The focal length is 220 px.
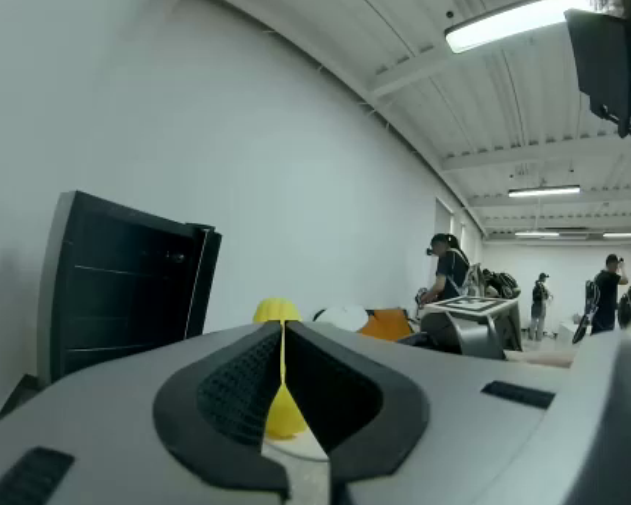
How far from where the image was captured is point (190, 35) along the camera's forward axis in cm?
87.0

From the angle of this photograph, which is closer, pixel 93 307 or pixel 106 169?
pixel 93 307

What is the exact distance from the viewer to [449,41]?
0.921 m

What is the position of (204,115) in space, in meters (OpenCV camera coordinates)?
(-0.656, -0.814, 1.055)

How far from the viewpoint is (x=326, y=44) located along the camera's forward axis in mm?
1467

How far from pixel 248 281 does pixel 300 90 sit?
154.4 cm

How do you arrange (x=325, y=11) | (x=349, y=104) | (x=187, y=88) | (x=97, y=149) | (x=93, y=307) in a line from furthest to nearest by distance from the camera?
(x=349, y=104), (x=325, y=11), (x=187, y=88), (x=97, y=149), (x=93, y=307)

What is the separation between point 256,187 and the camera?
1.348 m

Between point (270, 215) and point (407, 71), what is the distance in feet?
5.938

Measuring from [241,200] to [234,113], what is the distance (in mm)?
582

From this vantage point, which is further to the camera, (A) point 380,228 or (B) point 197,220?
(A) point 380,228

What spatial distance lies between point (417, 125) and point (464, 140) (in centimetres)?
74.2

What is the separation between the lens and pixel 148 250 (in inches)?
24.71

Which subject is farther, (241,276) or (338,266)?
(338,266)

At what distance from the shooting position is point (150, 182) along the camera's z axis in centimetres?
92.5

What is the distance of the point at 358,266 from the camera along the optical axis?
6.946 feet

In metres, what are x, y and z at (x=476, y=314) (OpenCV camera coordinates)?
(0.127, 0.053, 0.162)

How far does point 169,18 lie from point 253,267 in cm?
181.4

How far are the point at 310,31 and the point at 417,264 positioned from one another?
9.785 ft

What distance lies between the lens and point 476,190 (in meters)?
3.854

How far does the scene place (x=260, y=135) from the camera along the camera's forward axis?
132.3 centimetres

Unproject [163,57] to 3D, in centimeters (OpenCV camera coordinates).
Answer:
(-88.5, -113.9, 80.6)

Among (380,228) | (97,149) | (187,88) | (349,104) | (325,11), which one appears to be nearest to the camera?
(97,149)
